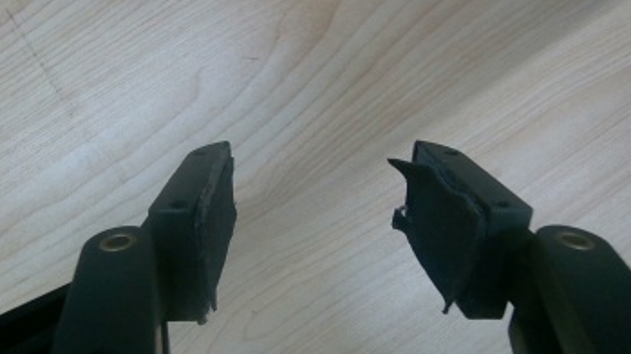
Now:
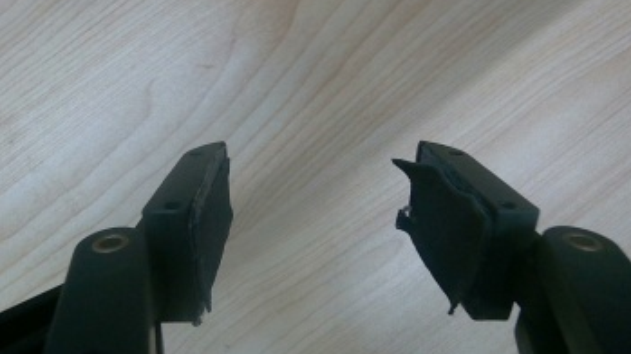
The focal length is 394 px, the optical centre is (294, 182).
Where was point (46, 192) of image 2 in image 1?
[98, 161]
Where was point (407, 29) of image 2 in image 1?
[433, 36]
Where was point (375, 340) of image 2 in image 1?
[391, 315]
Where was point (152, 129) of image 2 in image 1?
[199, 110]
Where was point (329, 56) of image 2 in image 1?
[362, 56]
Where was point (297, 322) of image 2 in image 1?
[320, 294]
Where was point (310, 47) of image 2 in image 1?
[345, 47]
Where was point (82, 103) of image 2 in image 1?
[137, 84]
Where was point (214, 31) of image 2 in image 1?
[260, 28]
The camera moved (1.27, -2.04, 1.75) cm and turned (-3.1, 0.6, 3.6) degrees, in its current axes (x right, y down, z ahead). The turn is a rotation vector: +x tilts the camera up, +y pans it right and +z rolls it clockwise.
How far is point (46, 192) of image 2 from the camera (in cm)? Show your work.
Match in image 1: (98, 161)
Lens distortion: small
With the camera's turn undone = (98, 161) rotated by (3.1, -0.6, -3.6) degrees = (91, 152)
Shift in x = 91 - 46 = 45 px
Pixels from centre = 91 - 294 = -203 px
Depth = (focal length * move right - pixels from centre * move ahead) / shift = (394 * 1.27 - (-203) * 1.75) / 45 = (500.38 - (-355.25)) / 45 = 855.63 / 45 = 19.0 cm
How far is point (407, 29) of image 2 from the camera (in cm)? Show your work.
Match in image 1: (433, 36)
Lens distortion: small
With the camera's turn undone = (433, 36) rotated by (3.1, -0.6, -3.6) degrees = (421, 3)
Shift in y = 3 - 29 = -26 px
Pixels from centre = 3 - 182 = -179 px
Depth = (focal length * move down - pixels from centre * move ahead) / shift = (394 * (-2.04) - (-179) * 1.75) / (-26) = (-803.76 - (-313.25)) / (-26) = -490.51 / (-26) = 18.9 cm
